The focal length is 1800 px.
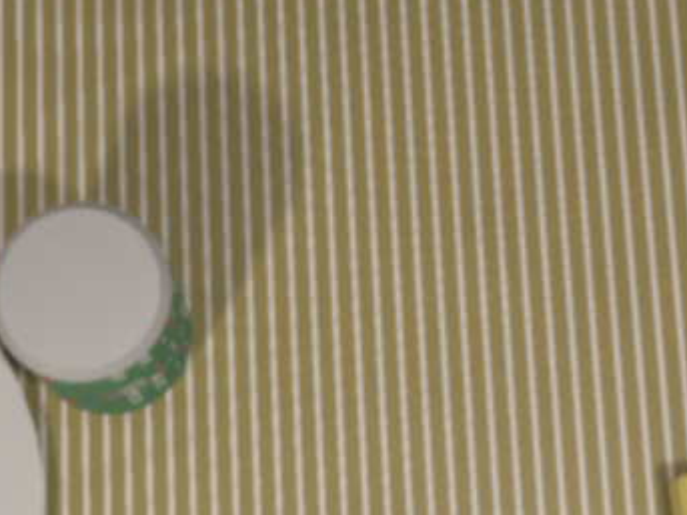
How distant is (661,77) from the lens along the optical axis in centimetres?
84.9

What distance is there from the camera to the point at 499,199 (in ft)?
2.74

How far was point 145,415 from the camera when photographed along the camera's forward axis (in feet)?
2.67

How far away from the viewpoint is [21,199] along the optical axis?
2.741 feet

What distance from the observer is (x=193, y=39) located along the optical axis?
2.797 ft

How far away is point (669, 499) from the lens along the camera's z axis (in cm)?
80.1
